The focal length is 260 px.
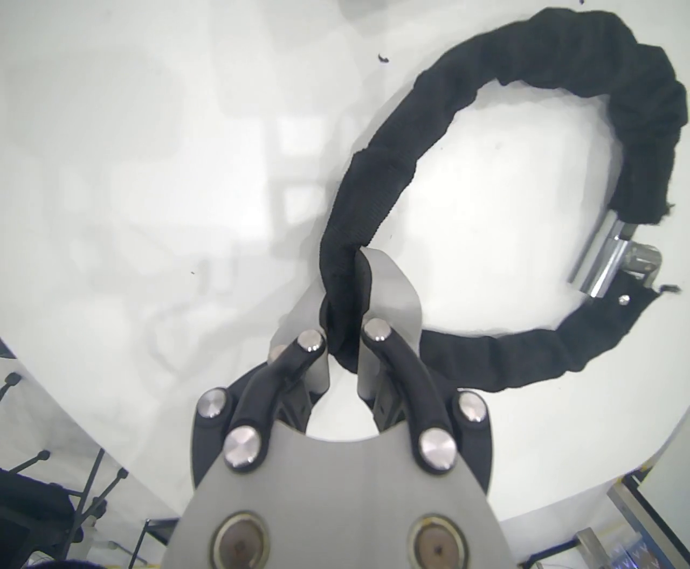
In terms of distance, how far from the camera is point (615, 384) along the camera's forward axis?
0.21 metres

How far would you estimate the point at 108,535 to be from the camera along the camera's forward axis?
1.62 m

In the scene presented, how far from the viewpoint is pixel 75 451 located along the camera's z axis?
4.434 ft

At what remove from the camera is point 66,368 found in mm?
145

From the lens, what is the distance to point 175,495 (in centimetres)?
21.1

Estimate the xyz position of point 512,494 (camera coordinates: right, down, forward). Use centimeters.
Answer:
(20.0, 26.1, 28.5)

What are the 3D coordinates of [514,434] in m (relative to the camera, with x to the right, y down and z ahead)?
(0.155, 0.145, 0.225)

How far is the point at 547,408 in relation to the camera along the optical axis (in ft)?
0.70

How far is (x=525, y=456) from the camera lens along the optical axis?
0.25 m

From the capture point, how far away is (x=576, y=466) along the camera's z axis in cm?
27.7

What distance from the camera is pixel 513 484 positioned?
10.71 inches
